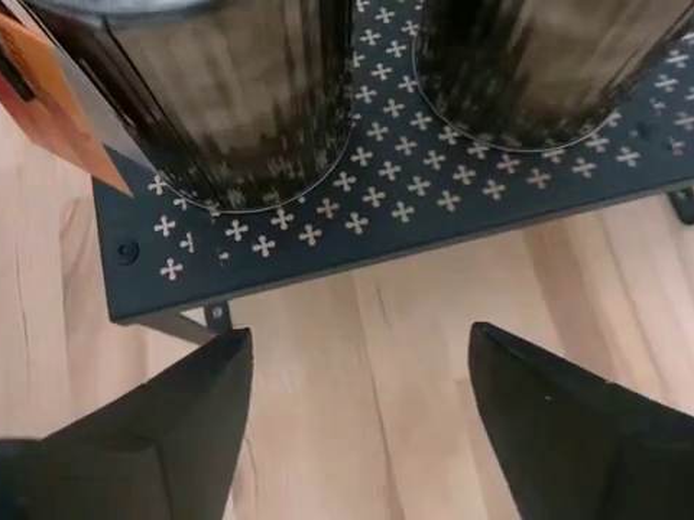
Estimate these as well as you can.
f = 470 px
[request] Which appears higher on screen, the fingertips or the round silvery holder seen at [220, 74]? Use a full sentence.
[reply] The round silvery holder seen at [220, 74] is higher in the camera image.
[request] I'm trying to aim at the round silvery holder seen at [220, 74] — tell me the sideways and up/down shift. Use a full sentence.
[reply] The horizontal and vertical correction to target the round silvery holder seen at [220, 74] is 0.031 m left and 0.059 m up.
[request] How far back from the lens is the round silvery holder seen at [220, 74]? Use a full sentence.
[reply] The round silvery holder seen at [220, 74] has a depth from the camera of 0.097 m.
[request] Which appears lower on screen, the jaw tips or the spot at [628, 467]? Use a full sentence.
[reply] In the photo, the spot at [628, 467] appears lower than the jaw tips.
